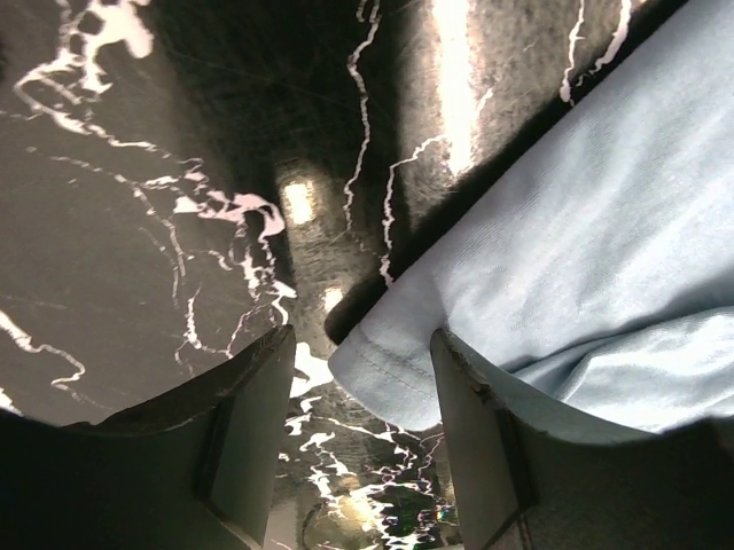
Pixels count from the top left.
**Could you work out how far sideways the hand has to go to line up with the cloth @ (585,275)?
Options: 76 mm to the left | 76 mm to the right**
76 mm to the right

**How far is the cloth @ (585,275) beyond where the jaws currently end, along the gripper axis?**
18 mm.

